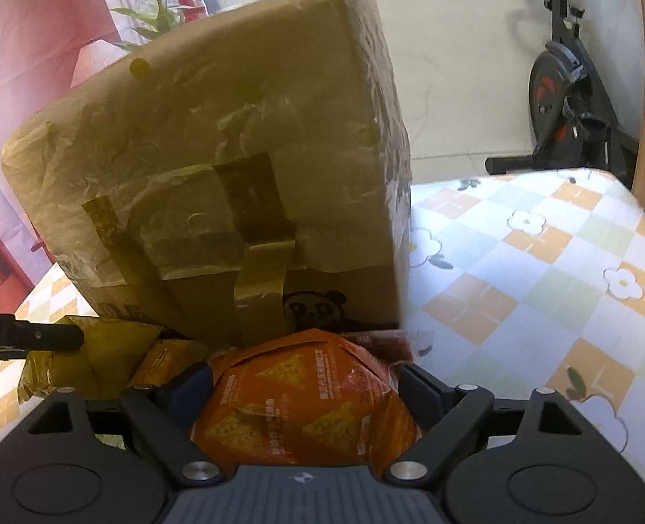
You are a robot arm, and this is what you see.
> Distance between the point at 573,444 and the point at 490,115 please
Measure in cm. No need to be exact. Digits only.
163
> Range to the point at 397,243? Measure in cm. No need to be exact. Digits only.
18
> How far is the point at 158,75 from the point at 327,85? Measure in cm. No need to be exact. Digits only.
7
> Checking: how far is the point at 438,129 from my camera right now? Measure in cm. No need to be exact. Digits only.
145
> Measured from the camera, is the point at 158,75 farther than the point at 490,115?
nope
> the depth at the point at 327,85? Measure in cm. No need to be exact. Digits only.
13
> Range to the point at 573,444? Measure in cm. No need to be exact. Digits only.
5
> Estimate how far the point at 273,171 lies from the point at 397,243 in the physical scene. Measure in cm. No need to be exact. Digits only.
7
